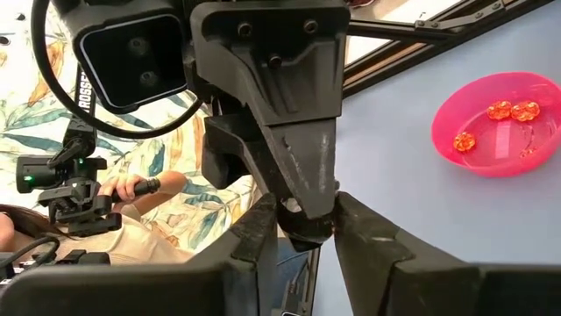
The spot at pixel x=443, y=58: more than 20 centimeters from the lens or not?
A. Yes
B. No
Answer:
A
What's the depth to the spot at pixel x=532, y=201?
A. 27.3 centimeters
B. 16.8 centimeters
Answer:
A
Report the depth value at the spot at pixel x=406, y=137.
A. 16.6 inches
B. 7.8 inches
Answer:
A
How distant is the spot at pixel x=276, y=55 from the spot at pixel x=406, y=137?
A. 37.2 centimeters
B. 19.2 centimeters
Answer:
A
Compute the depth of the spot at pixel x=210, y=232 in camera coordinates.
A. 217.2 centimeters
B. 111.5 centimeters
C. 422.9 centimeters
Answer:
A
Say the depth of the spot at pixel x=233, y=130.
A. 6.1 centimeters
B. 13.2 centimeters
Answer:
B
